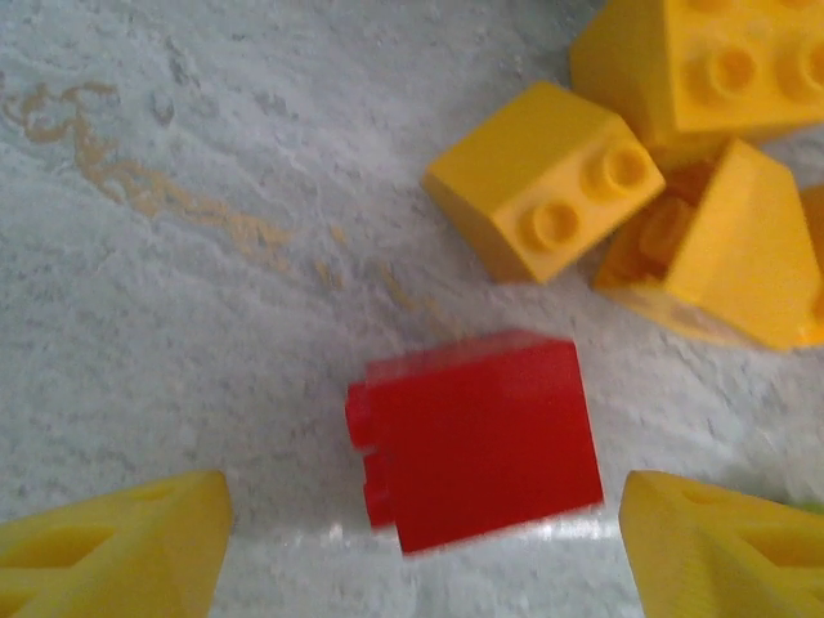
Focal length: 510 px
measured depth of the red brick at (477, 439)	89 mm
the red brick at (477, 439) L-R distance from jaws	9 mm to the right
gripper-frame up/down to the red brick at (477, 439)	12 mm up
